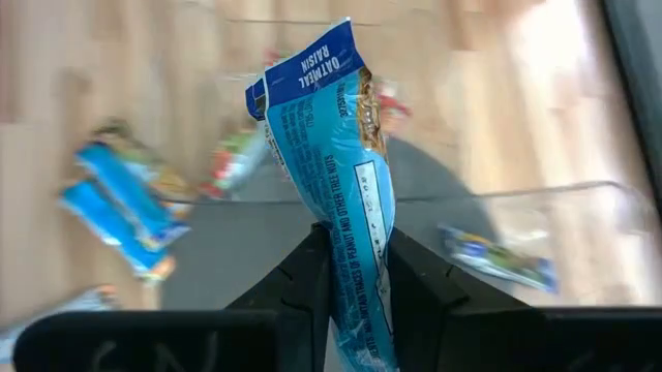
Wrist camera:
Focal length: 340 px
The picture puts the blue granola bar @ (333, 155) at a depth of 0.089m.
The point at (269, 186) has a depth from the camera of 0.363m.
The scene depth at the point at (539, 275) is 0.359m.
